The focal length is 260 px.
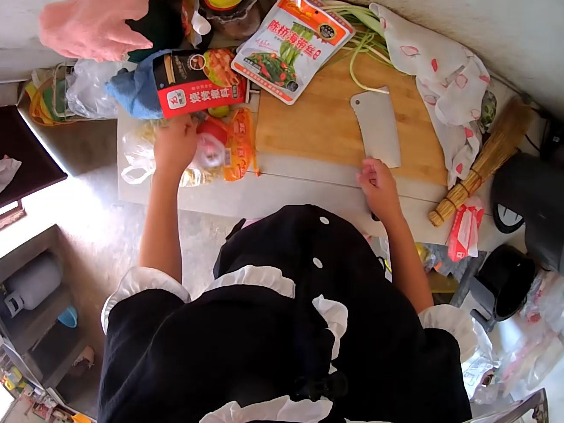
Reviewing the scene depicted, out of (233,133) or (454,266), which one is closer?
(233,133)

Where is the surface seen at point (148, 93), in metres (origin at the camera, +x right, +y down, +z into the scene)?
(-0.260, -0.239, 0.440)

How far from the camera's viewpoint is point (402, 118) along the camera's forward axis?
513 mm

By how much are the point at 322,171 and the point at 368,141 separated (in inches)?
4.82

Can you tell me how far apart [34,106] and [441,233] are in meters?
2.237

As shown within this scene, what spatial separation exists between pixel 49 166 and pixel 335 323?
1988 mm

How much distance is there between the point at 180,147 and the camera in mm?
404

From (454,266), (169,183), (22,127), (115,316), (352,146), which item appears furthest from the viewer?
(22,127)

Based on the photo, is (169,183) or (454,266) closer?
(169,183)

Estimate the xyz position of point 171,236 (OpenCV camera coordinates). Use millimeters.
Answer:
(-177, 41, 397)

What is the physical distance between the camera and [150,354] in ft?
0.587

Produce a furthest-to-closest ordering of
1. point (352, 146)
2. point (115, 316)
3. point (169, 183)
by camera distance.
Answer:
point (352, 146) → point (169, 183) → point (115, 316)

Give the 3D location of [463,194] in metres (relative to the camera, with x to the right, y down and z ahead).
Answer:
(0.468, -0.043, 0.558)

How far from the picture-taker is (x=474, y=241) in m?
0.599

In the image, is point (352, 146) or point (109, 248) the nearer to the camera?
point (352, 146)

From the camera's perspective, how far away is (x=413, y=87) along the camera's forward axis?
1.613 ft

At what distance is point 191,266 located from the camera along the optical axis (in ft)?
5.573

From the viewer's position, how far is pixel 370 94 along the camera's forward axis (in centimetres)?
49.6

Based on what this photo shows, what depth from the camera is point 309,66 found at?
1.509 ft

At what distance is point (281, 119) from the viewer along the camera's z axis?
0.516 m

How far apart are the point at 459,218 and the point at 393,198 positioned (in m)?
0.316

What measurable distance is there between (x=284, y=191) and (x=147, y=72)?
399 mm

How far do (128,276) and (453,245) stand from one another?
769 millimetres
